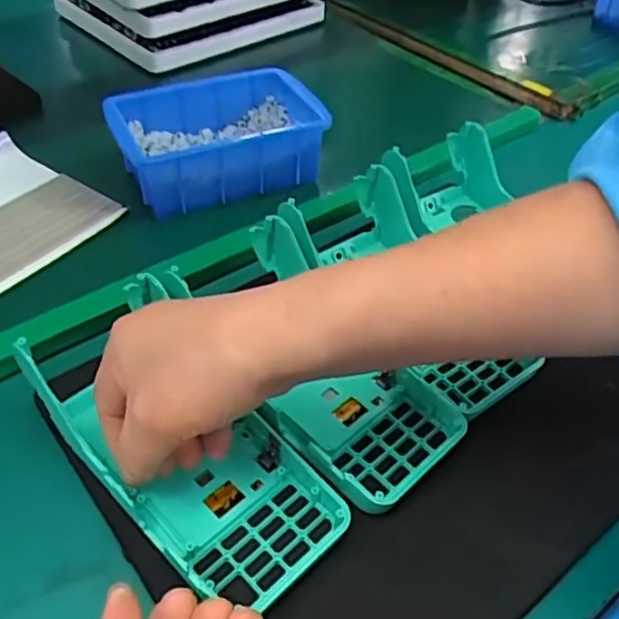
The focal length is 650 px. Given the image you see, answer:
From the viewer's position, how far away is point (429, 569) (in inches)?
11.95

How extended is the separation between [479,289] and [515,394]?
112mm

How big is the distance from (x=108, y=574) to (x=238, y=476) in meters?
0.103

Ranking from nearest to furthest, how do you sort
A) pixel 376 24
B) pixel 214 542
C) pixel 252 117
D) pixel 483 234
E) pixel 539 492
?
pixel 483 234 → pixel 214 542 → pixel 539 492 → pixel 252 117 → pixel 376 24

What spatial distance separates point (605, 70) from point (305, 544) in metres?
0.583

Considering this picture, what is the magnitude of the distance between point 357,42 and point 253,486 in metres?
0.550

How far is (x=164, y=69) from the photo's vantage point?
0.619 meters

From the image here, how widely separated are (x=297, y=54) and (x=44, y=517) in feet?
1.797

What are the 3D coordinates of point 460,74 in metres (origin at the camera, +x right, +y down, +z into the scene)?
(0.156, -0.242, 0.668)

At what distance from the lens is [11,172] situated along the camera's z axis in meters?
0.515

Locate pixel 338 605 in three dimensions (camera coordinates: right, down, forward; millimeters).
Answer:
(13, 132, 287)

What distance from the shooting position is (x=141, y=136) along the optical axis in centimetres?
48.6

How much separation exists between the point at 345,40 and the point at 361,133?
0.428 feet

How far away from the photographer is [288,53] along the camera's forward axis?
0.707 metres

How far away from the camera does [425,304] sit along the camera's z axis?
257mm

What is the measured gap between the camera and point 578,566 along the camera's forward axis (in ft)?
1.032

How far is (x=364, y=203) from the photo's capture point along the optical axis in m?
0.451

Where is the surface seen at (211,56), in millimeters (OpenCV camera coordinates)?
(-98, -253, 647)

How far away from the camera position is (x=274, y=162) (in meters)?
0.476

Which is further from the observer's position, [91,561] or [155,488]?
[91,561]

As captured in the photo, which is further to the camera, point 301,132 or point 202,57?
point 202,57

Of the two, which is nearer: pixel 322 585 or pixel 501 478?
pixel 322 585

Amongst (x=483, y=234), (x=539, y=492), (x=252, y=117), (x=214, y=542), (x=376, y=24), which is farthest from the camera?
(x=376, y=24)
